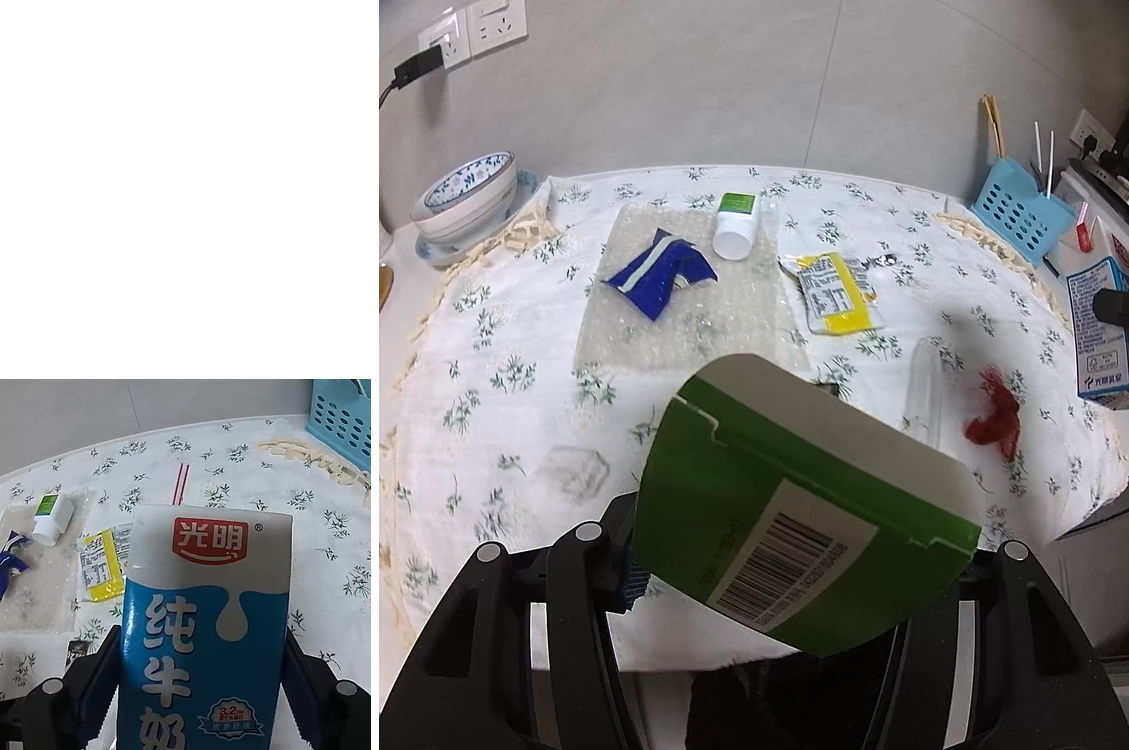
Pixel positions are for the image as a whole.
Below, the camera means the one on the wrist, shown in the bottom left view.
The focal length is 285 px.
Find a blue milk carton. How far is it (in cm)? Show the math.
Position in the image: (205, 629)
Edge pixels: (121, 631), (284, 644)
Size in pixels = sqrt((284 - 121)^2 + (644 - 631)^2) = 164 px
Actual size: about 6.1 cm
Depth = focal length * actual size / size in pixels = 285 * 6.1 / 164 = 10.6 cm
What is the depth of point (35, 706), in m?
0.060
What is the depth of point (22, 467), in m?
0.474
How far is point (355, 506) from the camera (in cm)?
35.2
